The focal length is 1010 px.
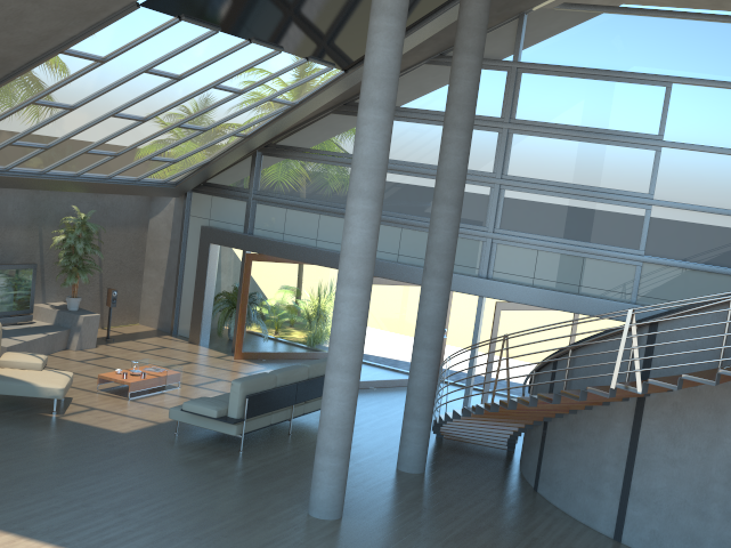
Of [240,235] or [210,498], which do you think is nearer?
[210,498]

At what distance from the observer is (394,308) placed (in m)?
17.7

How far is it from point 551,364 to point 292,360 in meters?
7.56

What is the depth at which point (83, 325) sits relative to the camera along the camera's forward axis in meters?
17.8

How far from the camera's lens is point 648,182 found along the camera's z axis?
15.5m

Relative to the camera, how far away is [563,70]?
624 inches

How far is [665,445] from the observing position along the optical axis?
10.8 m

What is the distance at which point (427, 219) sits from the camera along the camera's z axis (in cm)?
1705

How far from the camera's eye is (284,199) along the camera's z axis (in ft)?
60.9

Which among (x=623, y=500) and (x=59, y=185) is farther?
(x=59, y=185)

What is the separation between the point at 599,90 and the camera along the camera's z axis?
15.7 m

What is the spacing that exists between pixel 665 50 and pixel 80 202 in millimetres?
10662

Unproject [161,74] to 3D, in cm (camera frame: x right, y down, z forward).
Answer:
(-271, -265, 1379)

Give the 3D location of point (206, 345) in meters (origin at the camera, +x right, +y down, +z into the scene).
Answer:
(-3.06, 1.39, 19.72)

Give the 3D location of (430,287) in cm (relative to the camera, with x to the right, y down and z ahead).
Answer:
(82, 17, 1270)

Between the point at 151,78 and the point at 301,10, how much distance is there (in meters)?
2.29

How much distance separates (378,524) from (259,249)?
860cm

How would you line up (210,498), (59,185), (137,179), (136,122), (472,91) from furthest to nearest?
1. (137,179)
2. (59,185)
3. (136,122)
4. (472,91)
5. (210,498)

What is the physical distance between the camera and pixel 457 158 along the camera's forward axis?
1252cm

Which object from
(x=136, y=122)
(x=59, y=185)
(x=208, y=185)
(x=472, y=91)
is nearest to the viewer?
(x=472, y=91)

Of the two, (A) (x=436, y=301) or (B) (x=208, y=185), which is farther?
(B) (x=208, y=185)

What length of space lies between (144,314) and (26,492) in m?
10.5

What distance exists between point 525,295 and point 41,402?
739 cm
